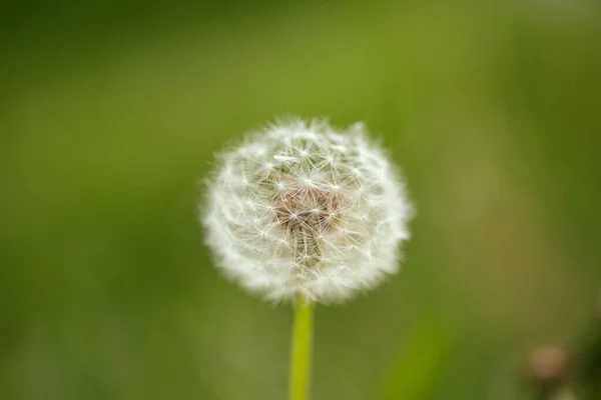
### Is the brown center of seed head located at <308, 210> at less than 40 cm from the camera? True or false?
True

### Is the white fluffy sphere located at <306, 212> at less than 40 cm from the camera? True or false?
True

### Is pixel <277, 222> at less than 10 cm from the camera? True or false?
False

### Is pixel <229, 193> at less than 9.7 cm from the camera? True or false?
False

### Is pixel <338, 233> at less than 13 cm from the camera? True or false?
False

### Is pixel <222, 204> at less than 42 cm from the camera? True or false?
True

